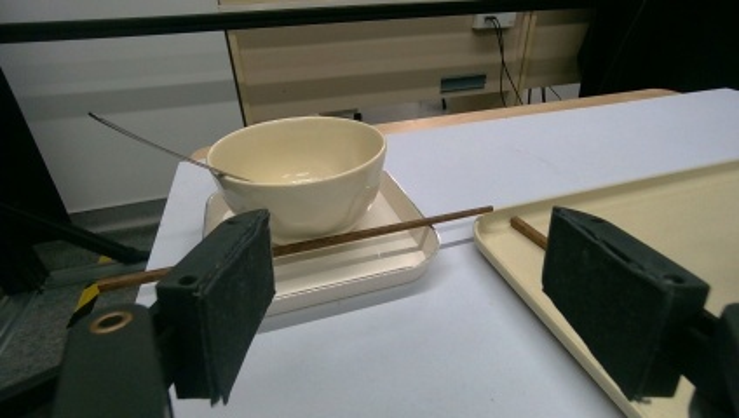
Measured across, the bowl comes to 4 inches.
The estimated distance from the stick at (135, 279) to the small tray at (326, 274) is 4 inches.
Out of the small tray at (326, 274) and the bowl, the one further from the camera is the bowl.
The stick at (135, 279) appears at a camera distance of 8 inches.
